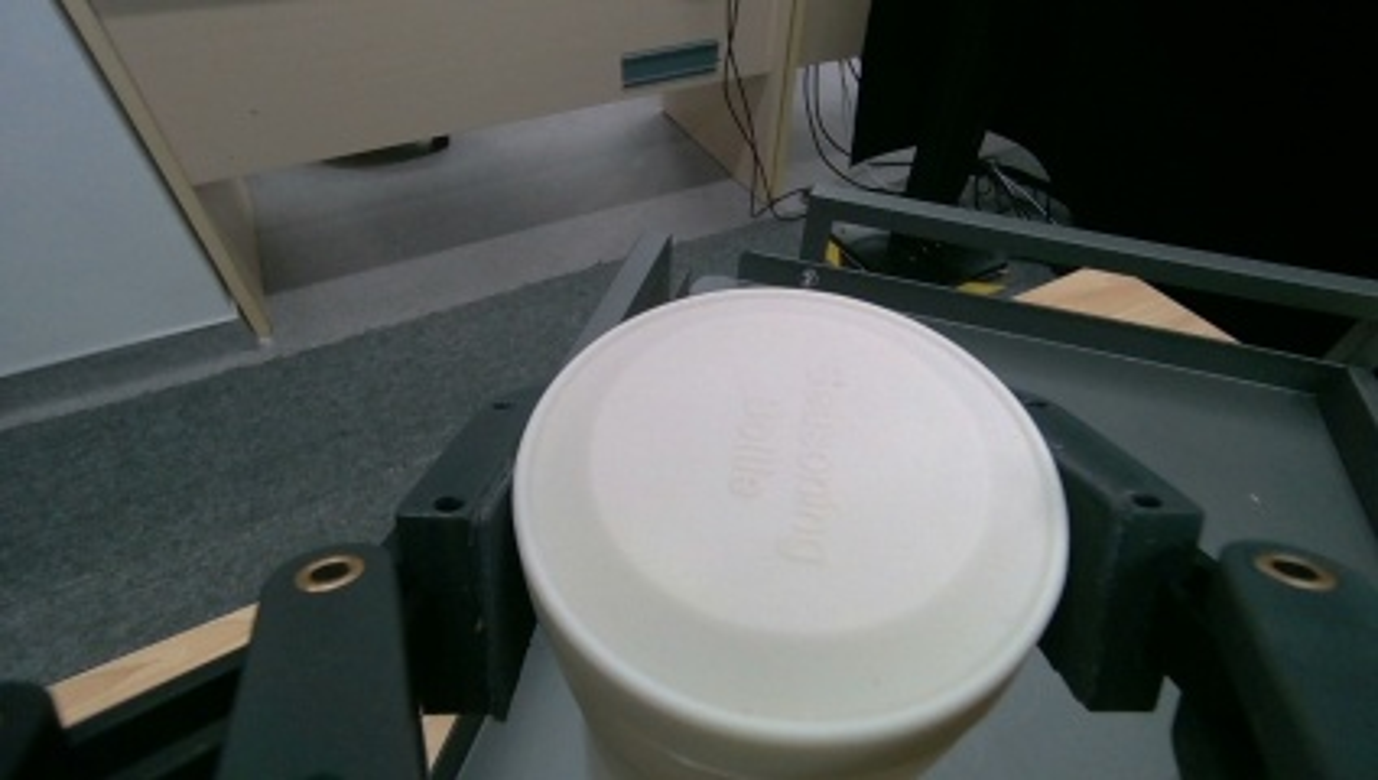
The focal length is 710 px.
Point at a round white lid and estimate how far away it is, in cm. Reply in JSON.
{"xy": [794, 515], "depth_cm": 6.8}
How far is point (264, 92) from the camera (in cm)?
123.7
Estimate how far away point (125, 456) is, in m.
1.24
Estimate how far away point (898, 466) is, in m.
0.07
